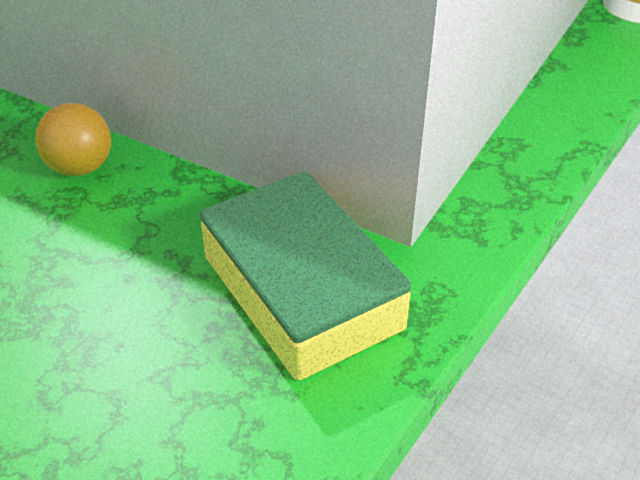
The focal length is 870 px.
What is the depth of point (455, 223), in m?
0.50
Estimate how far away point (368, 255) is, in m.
0.43
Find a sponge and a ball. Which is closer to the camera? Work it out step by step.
Sponge: at (305, 273), depth ~ 42.0 cm
Ball: at (73, 139), depth ~ 49.5 cm
Compare the depths: 42.0 < 49.5
Closer: sponge
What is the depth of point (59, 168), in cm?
50.5
